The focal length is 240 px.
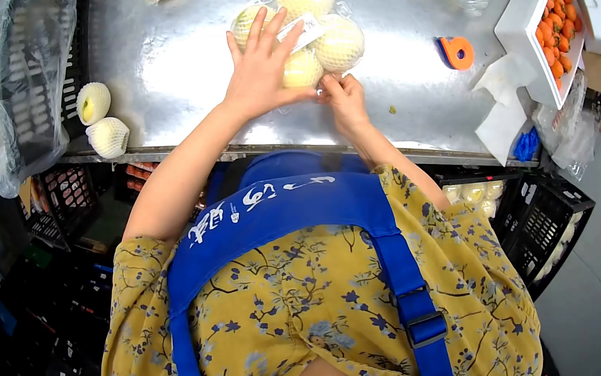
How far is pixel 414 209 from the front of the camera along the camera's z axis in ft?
0.86

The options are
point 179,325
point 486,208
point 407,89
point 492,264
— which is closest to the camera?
point 179,325

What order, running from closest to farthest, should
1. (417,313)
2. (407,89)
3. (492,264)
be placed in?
(417,313) → (492,264) → (407,89)

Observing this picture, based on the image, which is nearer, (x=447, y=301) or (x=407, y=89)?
(x=447, y=301)

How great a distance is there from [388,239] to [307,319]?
89mm

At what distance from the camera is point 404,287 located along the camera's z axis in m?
0.15

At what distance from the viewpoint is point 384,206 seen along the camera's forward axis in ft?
0.68

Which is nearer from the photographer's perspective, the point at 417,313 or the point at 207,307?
the point at 417,313

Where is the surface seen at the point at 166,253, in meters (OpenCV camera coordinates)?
(-0.152, 0.075, 0.235)

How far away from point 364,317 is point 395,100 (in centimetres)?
41.9

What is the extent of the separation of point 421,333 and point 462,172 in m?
0.63

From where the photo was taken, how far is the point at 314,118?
44.2 centimetres

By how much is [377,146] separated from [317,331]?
277mm

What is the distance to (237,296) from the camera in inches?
6.65

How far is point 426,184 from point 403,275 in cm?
20.8

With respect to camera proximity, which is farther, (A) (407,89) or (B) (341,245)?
(A) (407,89)

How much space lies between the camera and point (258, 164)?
34.8 cm

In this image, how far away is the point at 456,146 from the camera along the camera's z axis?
0.48 meters

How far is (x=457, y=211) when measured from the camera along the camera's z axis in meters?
0.28

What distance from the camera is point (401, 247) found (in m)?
0.17

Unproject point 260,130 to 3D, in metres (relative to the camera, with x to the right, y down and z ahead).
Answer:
(-0.166, -0.235, 0.956)

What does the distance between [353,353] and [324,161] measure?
0.26m

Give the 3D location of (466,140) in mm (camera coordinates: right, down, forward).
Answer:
(409, -111, 479)
